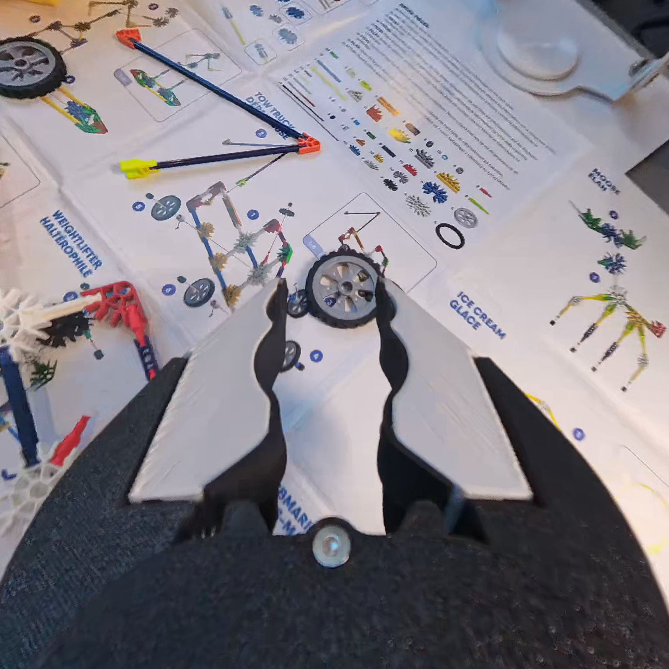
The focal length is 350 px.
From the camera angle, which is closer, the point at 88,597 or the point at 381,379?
the point at 88,597

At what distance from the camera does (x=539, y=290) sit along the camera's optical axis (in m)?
0.21

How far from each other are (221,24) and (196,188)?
0.446 ft

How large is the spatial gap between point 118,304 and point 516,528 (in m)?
0.19

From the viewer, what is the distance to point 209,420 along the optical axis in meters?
0.08

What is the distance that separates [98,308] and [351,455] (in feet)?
0.48

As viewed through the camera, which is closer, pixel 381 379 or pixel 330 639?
pixel 330 639

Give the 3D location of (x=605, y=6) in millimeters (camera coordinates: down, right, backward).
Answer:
(-1313, 1085, -1339)

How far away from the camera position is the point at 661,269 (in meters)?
0.22

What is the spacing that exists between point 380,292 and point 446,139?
6.56 inches

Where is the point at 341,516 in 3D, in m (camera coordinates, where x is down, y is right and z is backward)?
(0.085, 0.003, -0.170)

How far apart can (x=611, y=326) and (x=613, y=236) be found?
6.3 cm

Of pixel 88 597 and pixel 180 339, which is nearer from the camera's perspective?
pixel 88 597

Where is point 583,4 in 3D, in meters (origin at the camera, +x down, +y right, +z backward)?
(-0.278, 0.208, -0.281)

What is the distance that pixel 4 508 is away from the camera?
15.8cm

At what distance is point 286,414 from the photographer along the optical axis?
0.588 feet

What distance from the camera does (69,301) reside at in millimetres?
172

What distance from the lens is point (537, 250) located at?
217 mm

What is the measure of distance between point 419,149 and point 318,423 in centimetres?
18.7

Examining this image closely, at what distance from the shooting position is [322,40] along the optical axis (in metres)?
0.24

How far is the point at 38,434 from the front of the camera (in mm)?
166
